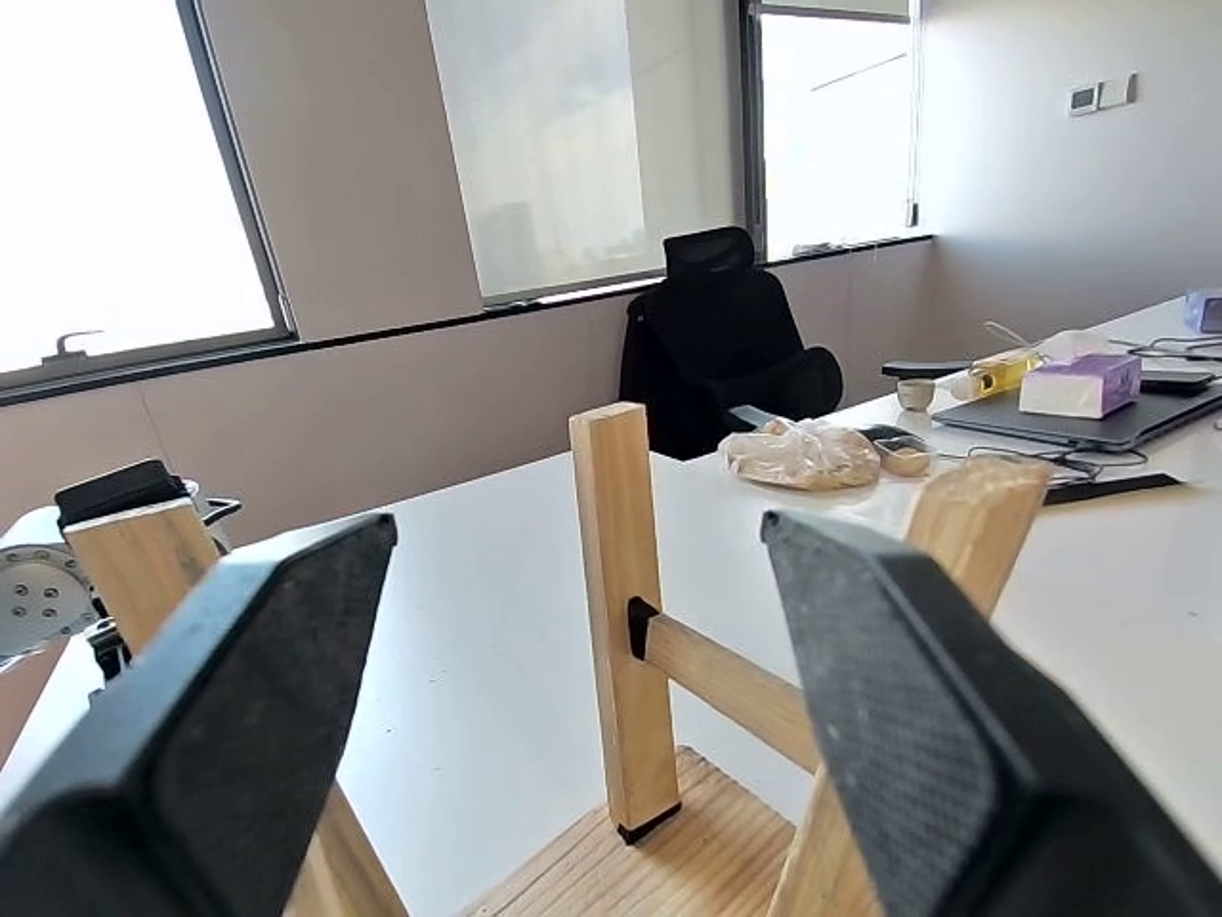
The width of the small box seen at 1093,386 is 7.7 cm.
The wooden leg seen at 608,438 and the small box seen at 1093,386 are 79.7 cm apart.
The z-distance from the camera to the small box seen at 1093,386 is 72.9 cm.
